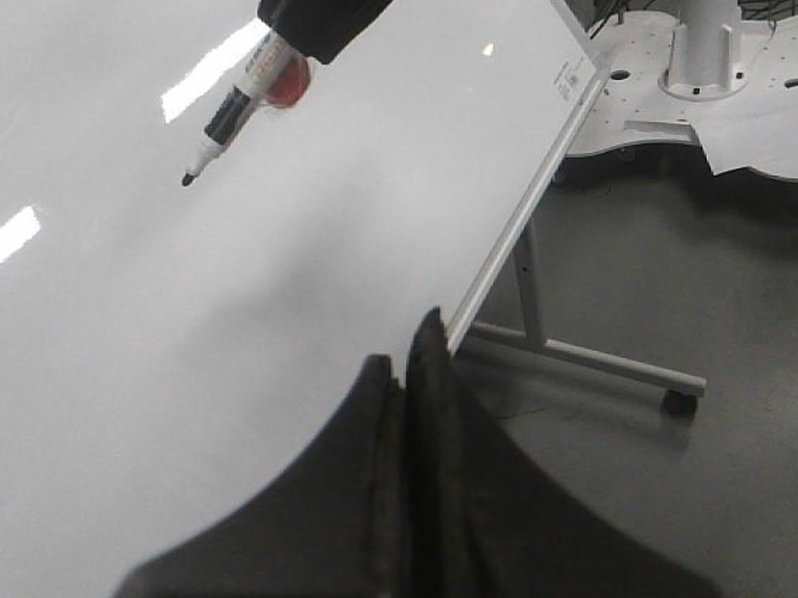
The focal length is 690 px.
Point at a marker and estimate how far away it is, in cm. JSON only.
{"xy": [274, 52], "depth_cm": 31.0}
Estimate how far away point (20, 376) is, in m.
0.36
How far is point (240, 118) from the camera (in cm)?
32.4
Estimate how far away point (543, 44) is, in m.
0.71
